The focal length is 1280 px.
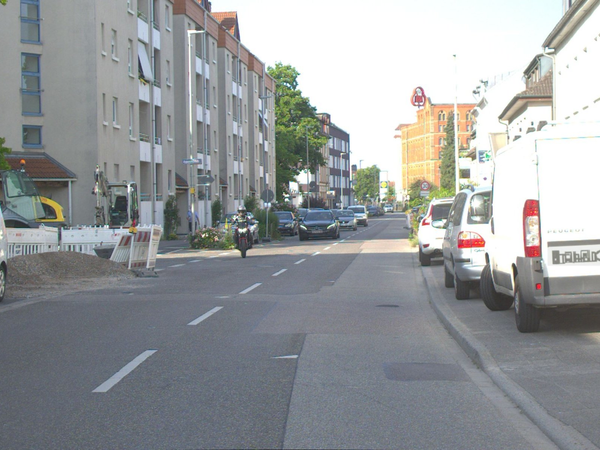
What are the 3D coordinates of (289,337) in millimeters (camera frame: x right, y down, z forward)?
(-117, 1292, 14841)

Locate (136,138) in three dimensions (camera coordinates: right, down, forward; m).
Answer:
(-6.98, -3.68, 54.75)

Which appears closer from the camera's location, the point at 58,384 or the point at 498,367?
the point at 58,384

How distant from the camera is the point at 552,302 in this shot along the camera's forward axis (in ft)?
43.8

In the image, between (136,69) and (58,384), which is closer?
(58,384)

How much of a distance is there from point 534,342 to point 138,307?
7.55 m

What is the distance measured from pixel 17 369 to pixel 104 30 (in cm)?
3944

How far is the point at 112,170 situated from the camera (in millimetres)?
44374

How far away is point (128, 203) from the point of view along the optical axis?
47322 mm

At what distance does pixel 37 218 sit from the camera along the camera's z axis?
116 ft

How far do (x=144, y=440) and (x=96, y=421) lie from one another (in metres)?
0.82

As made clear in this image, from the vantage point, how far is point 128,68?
175 ft

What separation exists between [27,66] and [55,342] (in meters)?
36.4

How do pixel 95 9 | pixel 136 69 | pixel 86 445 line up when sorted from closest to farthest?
pixel 86 445 → pixel 95 9 → pixel 136 69

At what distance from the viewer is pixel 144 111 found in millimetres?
56905

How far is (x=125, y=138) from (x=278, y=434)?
4523cm

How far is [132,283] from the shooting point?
83.0ft

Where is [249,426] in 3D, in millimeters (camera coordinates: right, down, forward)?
(-347, 1379, 8870)

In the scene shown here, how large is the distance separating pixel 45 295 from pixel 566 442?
48.0ft

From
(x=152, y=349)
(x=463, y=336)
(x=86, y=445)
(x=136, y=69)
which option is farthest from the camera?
(x=136, y=69)

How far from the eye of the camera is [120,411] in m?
9.41

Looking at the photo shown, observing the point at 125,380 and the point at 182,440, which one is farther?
the point at 125,380

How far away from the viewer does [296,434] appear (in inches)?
341
